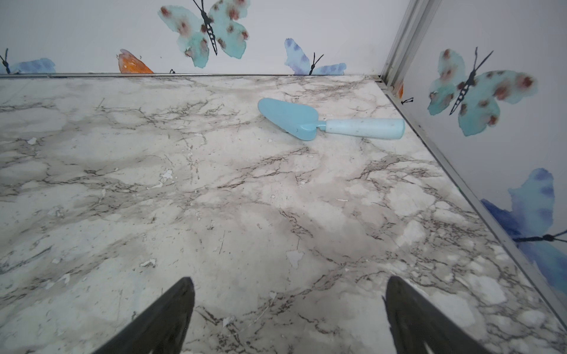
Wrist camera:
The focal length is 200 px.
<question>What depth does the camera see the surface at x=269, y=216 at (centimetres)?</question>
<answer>20.5 centimetres</answer>
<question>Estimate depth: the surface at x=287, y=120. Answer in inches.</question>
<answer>11.1 inches</answer>
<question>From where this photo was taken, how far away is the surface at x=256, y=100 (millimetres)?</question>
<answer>336 millimetres</answer>
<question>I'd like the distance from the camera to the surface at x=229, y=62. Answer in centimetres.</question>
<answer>36.5 centimetres</answer>
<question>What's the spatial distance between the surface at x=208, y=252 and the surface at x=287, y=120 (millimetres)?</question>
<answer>186 millimetres</answer>
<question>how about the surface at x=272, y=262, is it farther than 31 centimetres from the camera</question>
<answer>No</answer>
